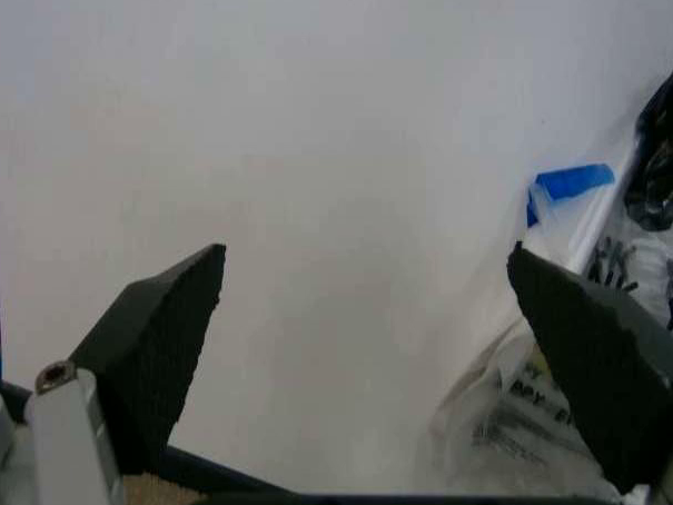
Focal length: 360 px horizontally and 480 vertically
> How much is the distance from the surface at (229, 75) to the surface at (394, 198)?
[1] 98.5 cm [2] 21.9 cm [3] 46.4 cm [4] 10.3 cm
[2]
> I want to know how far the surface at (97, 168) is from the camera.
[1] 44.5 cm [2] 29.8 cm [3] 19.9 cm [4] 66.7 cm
[1]
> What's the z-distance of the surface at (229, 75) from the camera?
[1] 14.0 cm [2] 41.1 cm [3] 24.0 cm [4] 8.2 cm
[2]
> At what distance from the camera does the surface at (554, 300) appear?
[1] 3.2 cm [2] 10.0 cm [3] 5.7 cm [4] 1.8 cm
[2]
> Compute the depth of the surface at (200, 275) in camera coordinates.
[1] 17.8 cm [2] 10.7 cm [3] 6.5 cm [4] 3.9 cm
[2]
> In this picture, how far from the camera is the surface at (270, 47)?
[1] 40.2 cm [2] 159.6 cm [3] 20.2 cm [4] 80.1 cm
[1]
